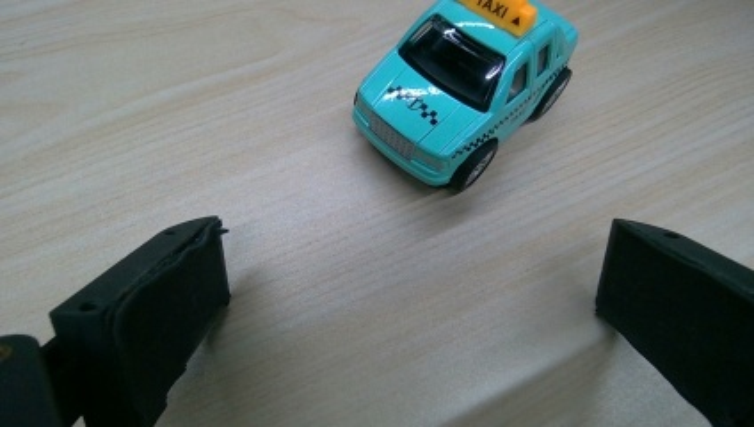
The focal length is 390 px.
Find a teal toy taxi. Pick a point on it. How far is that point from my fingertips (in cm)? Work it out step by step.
Where the fingertips would meet: pixel (412, 235), depth ~ 11.2 cm
Teal toy taxi: pixel (466, 84), depth ~ 10.4 cm
Ahead = object depth - fingertip depth = 10.4 - 11.2 = -0.8 cm
Right of the fingertips ~ 1.4 cm
Down from the fingertips ~ -4.1 cm
Distance = sqrt(ahead**2 + right**2 + down**2) = sqrt((-0.8)**2 + 1.4**2 + (-4.1)**2) = 4.4 cm
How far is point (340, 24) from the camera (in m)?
0.146
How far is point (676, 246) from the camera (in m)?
0.066
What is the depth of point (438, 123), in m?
0.102
